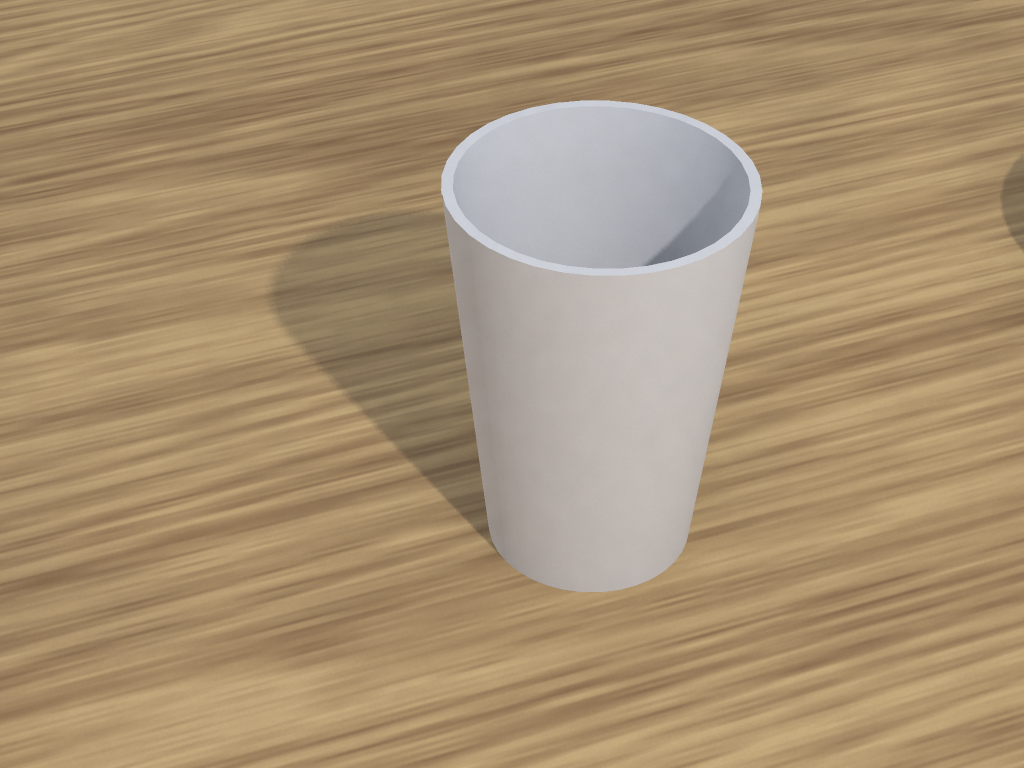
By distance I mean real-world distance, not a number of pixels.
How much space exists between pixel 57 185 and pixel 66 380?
11.1cm

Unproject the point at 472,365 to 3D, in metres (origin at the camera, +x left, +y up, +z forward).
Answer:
(0.010, 0.005, 0.586)

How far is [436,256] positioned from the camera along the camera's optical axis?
0.743m

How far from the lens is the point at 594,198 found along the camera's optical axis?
0.612 metres

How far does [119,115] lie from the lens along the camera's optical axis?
2.664ft

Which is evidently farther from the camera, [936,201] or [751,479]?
[936,201]

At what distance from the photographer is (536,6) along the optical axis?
0.878 m

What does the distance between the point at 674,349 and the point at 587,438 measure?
0.113 ft

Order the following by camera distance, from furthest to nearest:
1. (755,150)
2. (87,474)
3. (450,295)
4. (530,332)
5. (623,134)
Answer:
(755,150) → (450,295) → (87,474) → (623,134) → (530,332)

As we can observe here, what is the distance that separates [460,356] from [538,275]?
16.2 centimetres

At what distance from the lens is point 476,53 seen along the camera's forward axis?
849 millimetres

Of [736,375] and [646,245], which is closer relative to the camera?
[646,245]

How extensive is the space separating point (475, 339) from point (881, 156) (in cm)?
26.8

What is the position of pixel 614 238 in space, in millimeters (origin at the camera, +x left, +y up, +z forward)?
(-28, 40, 618)

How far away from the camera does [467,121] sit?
81.0cm

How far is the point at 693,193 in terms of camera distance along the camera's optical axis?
599mm

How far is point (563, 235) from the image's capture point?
61.7 cm
